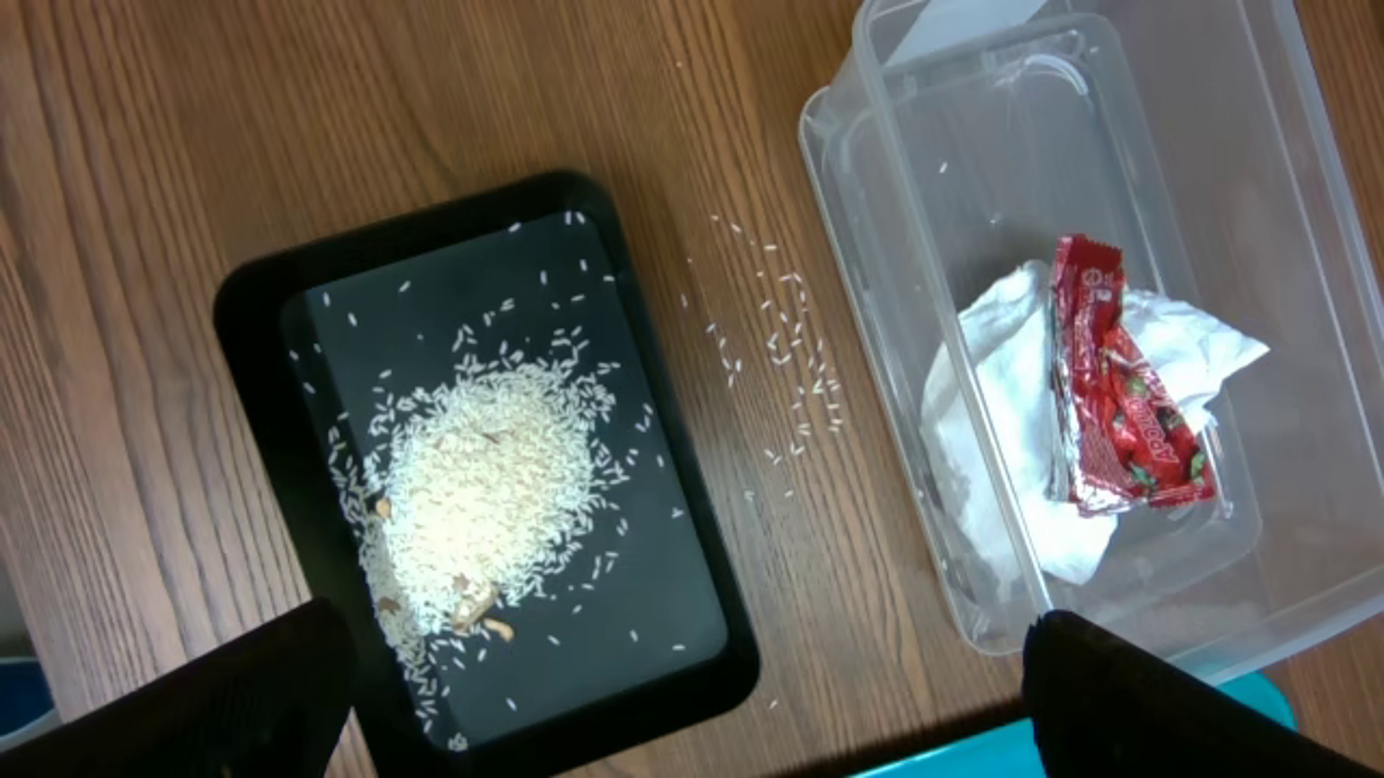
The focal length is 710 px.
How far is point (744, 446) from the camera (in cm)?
37.6
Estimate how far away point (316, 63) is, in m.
0.35
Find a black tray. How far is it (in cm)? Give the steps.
Pixel: (608, 690)
Endpoints: (299, 551), (681, 426)
Apparent span = √((681 - 299)² + (551 - 426)²) = 402 px
True span ≈ 19.1 cm
Distance = focal length × true span / apparent span = 710 × 19.1 / 402 = 33.7 cm
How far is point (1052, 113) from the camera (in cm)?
38.6
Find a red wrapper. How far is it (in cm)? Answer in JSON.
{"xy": [1132, 463], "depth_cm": 33.1}
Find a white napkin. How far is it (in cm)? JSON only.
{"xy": [1194, 349], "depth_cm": 34.3}
